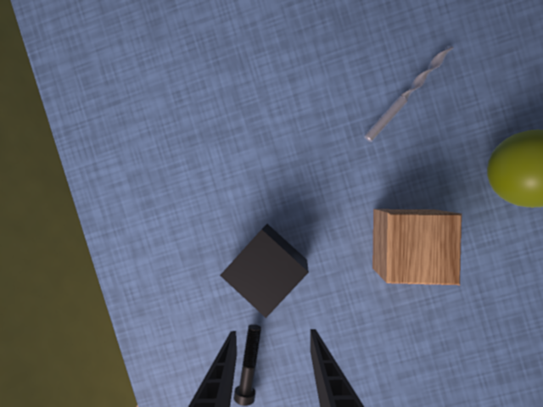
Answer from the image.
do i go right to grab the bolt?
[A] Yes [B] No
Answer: B
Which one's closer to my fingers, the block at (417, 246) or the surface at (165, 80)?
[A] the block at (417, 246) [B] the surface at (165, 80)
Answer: A
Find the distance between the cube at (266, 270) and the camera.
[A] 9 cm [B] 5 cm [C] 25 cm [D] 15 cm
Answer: C
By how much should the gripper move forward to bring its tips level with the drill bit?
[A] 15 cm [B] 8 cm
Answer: A
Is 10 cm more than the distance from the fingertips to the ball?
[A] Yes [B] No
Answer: B
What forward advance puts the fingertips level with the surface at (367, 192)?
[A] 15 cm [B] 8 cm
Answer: A
